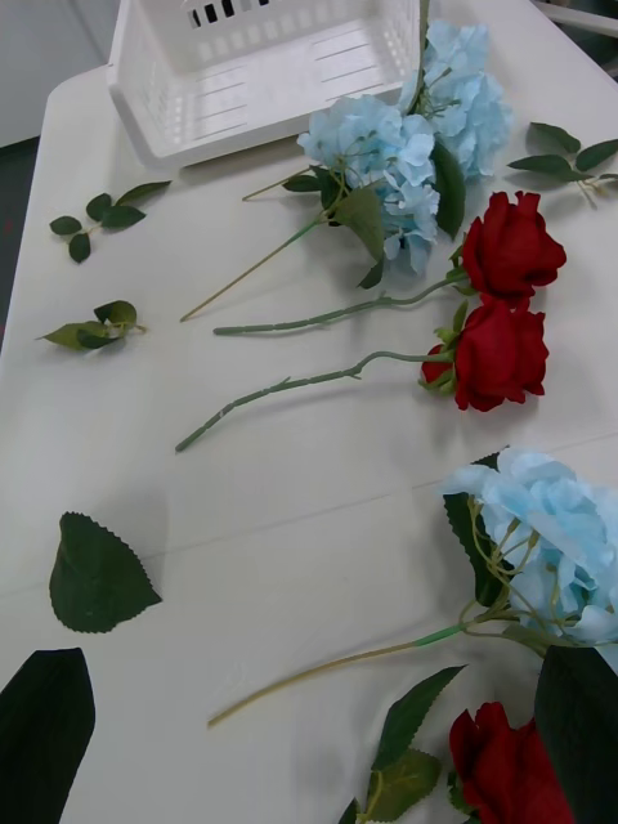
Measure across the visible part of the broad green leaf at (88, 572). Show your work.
Actual size ≈ 8.6 cm
Opposite edges: (60, 522), (117, 623)
Size in pixels = √((117 - 60)² + (623 - 522)²) = 116 px
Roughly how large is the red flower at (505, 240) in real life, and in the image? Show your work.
Actual size ≈ 8.1 cm
Opposite edges: (489, 204), (531, 296)
Size in pixels = √((531 - 489)² + (296 - 204)²) = 101 px
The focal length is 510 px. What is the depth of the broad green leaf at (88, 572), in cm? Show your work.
Distance = focal length · actual size / size in pixels = 510 · 8.6 / 116 = 37.8 cm
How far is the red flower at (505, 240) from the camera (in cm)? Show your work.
Distance = focal length · actual size / size in pixels = 510 · 8.1 / 101 = 40.9 cm
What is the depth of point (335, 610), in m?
0.34
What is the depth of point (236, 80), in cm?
71.3
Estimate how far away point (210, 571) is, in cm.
37.3
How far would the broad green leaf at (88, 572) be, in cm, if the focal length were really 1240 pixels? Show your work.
Distance = focal length · actual size / size in pixels = 1240 · 8.6 / 116 = 91.9 cm
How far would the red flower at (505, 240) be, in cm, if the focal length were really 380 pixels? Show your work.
Distance = focal length · actual size / size in pixels = 380 · 8.1 / 101 = 30.5 cm
